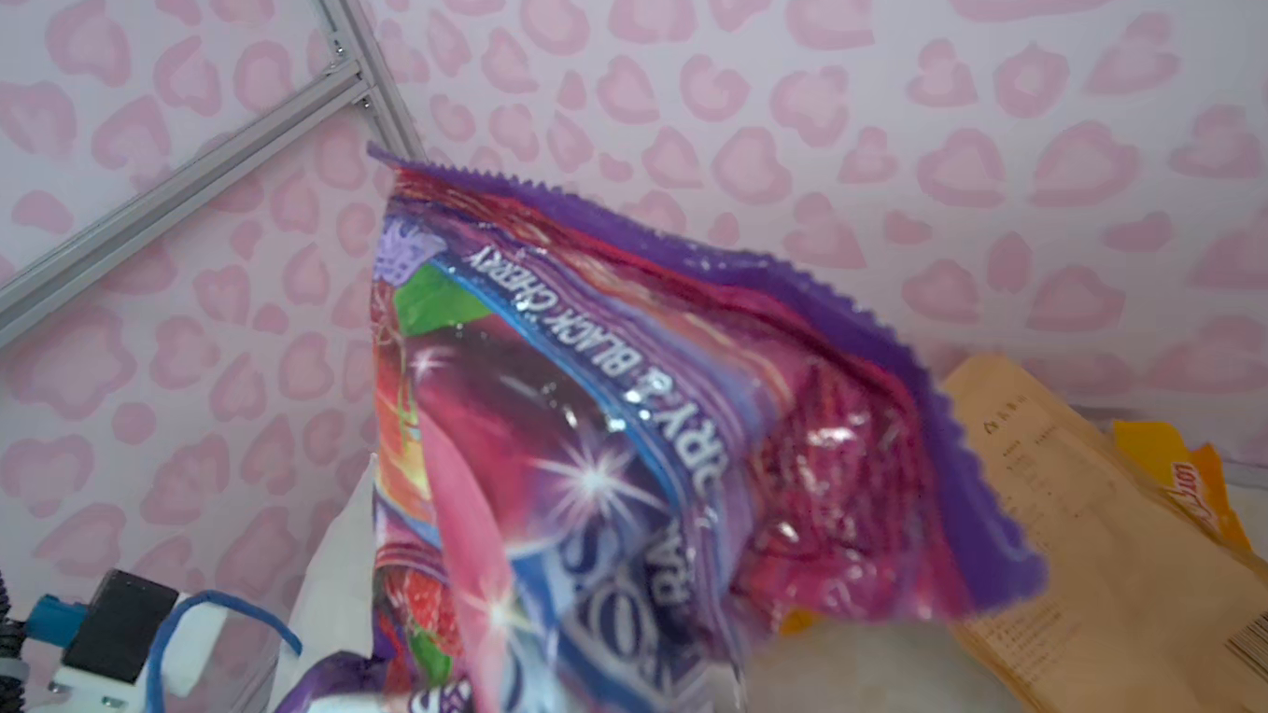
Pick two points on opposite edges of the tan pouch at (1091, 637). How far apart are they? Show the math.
True size ≈ 14.2 cm
Opposite edges: (1028, 707), (1195, 525)
Size in pixels = √((1195 - 1028)² + (707 - 525)²) = 247 px
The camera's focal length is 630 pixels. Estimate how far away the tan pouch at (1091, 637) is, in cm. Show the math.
Depth = focal length × true size / size in pixels = 630 × 14.2 / 247 = 36.2 cm
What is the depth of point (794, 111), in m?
0.515
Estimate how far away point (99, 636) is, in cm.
22.5
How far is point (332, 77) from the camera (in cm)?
65.4
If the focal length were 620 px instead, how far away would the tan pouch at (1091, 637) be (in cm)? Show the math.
Depth = focal length × true size / size in pixels = 620 × 14.2 / 247 = 35.6 cm
